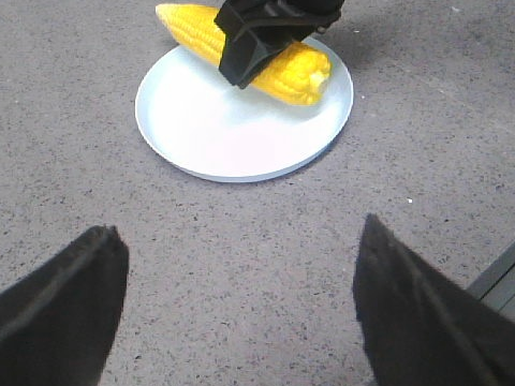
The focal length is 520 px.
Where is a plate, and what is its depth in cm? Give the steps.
Location: (222, 132)
Endpoints: (137, 119), (352, 105)
Size in pixels = sqrt((352 - 137)^2 + (119 - 105)^2) = 215 px
True size ≈ 17.6 cm
Depth = focal length * true size / size in pixels = 520 * 17.6 / 215 = 42.6 cm
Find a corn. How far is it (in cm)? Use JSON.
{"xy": [294, 77], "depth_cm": 39.8}
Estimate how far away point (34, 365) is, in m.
0.078
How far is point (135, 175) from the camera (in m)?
0.419
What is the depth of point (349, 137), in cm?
42.4
